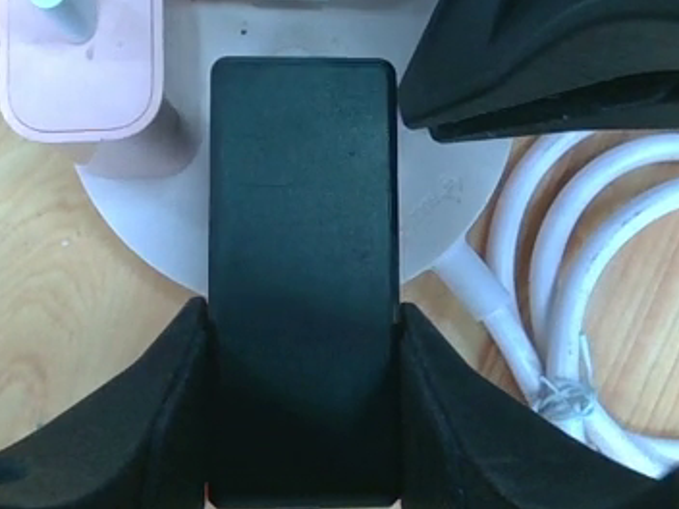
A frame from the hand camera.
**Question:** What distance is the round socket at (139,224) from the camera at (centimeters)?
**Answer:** ~17.5 cm

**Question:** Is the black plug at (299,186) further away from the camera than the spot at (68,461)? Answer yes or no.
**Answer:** Yes

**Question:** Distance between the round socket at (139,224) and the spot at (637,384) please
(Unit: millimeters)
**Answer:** ~129 mm

